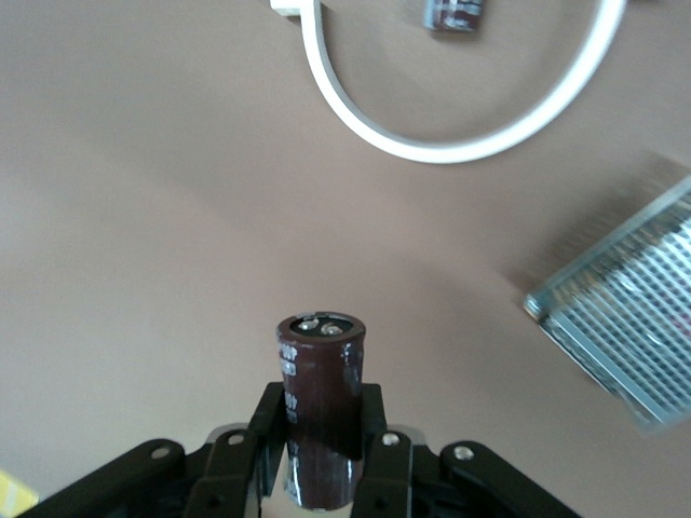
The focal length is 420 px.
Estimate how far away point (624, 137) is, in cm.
23.4
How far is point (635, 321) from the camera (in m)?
0.236
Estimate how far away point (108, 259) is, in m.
0.372
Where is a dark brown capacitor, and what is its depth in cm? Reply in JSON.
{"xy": [322, 372], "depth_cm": 13.4}
